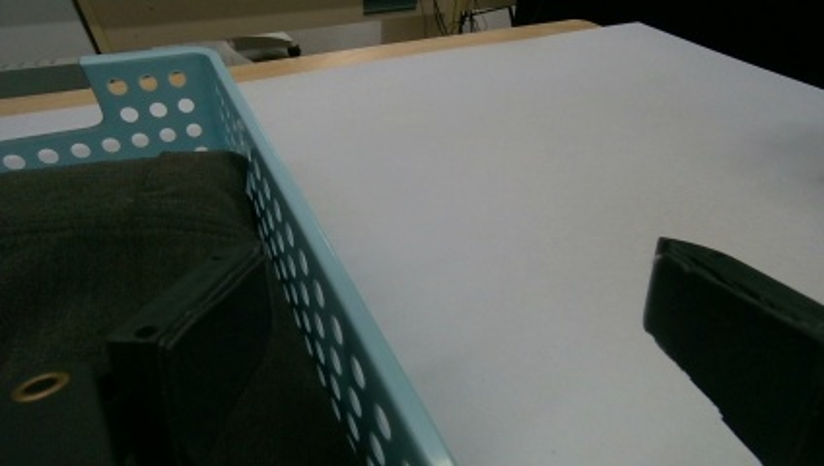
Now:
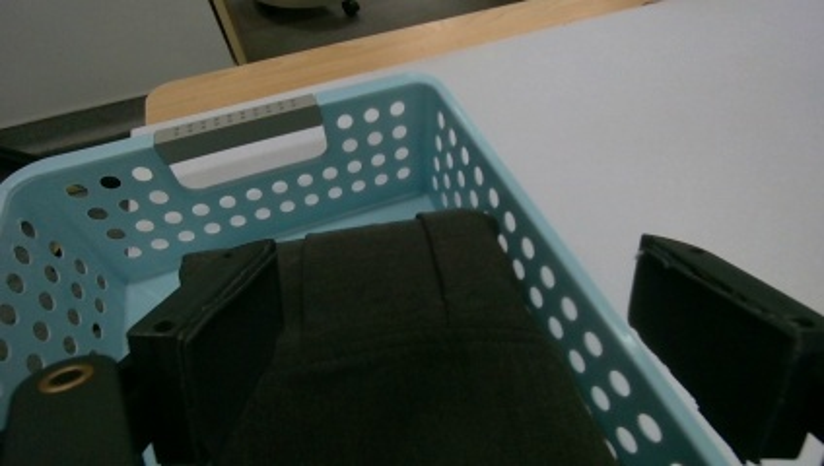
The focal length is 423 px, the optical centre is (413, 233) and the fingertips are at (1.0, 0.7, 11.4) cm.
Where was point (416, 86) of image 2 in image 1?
[194, 56]
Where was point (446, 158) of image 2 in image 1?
[228, 133]
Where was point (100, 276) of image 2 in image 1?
out of view
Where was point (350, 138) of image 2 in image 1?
[129, 107]
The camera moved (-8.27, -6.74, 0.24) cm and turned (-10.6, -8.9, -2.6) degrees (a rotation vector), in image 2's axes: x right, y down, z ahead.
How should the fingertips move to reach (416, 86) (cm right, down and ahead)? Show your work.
In image 1: (194, 56)
Lens distortion: small
With the camera's turn undone = (194, 56) rotated by (10.6, 8.9, 2.6) degrees = (265, -38)
Parallax in x = 265 − 416 = -151 px
Pixels from centre = 265 − 413 = -148 px
Depth = (focal length × move right − pixels from centre × move ahead) / parallax = (423 × (-8.27) − (-148) × 0.24) / (-151) = (-3498.21 − (-35.52)) / (-151) = -3462.69 / (-151) = 22.9 cm
Right of the camera = (x − centre x) × depth / focal length = (416 − 413) × 22.9 / 423 = 0.2 cm
Down from the camera = (y − centre y) × depth / focal length = (86 − 233) × 22.9 / 423 = -8.0 cm
Offset = (right, down, depth) − fingertips = (0.2, -8.0, 22.9) − (1.0, 0.7, 11.4) = (-0.8, -8.7, 11.5) cm
Between the fingers? no
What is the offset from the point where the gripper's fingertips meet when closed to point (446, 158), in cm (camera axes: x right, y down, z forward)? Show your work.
In image 1: (228, 133)
Lens distortion: small
With the camera's turn undone = (228, 133) rotated by (10.6, 8.9, 2.6) degrees = (299, 46)
Parallax in x = 299 − 446 = -147 px
Pixels from centre = 299 − 413 = -114 px
Depth = (focal length × move right − pixels from centre × move ahead) / parallax = (423 × (-8.27) − (-114) × 0.24) / (-147) = (-3498.21 − (-27.36)) / (-147) = -3470.85 / (-147) = 23.6 cm
Right of the camera = (x − centre x) × depth / focal length = (446 − 413) × 23.6 / 423 = 1.8 cm
Down from the camera = (y − centre y) × depth / focal length = (158 − 233) × 23.6 / 423 = -4.2 cm
Offset = (right, down, depth) − fingertips = (1.8, -4.2, 23.6) − (1.0, 0.7, 11.4) = (0.8, -4.9, 12.2) cm
Between the fingers? no
